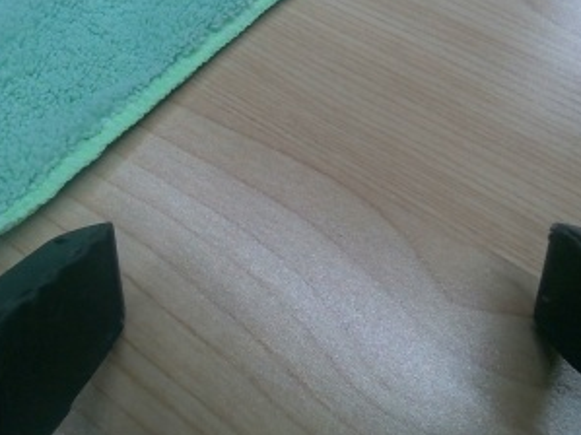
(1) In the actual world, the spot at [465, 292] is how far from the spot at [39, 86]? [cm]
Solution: Approx. 13.3 cm.
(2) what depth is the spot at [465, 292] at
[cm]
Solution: Approx. 9.8 cm.
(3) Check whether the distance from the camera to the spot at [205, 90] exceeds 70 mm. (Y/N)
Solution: Y.
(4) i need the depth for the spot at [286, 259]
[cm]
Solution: Approx. 10.2 cm.
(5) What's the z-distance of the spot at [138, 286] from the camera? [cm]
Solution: Approx. 9.9 cm.
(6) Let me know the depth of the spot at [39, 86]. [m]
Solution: Approx. 0.126 m.
